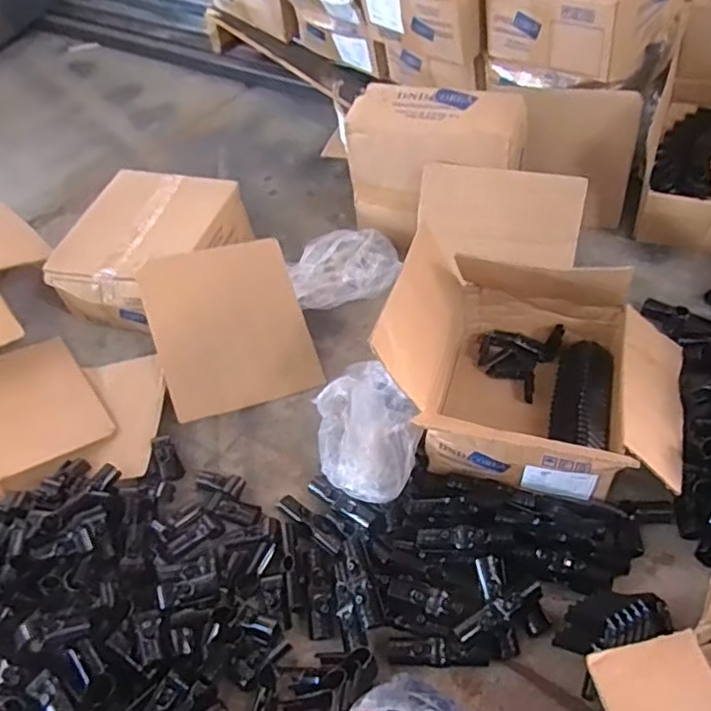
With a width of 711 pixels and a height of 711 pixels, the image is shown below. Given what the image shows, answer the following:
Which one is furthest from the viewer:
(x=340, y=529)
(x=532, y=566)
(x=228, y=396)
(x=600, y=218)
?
(x=600, y=218)

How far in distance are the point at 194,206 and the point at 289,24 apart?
0.744 metres

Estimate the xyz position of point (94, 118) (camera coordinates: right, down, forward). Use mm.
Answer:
(-719, -648, 1893)

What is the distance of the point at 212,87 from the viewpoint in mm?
2029

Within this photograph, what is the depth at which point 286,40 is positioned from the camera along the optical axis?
1.795 m

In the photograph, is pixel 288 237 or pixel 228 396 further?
pixel 288 237

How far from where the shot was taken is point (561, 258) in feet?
3.862

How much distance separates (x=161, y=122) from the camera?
1884mm

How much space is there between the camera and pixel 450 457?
881mm

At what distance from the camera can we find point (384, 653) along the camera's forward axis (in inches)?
30.24

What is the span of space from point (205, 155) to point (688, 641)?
1.553 meters

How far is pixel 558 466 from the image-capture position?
2.651 ft

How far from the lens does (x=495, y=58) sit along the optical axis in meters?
1.371

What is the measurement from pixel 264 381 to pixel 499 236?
0.512 meters

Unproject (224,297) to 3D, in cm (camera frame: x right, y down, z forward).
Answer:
(-23.3, -9.9, 116.7)

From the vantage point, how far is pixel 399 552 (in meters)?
0.839

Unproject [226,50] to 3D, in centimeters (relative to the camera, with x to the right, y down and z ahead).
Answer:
(-37.9, -90.3, 203.7)

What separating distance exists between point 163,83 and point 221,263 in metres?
1.190

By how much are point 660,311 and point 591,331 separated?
0.614 feet

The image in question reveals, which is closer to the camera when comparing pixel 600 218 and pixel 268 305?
pixel 268 305

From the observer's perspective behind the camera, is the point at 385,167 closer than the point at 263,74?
Yes

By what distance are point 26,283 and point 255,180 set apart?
1.876 ft

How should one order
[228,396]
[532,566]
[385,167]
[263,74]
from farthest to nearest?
[263,74] → [385,167] → [228,396] → [532,566]
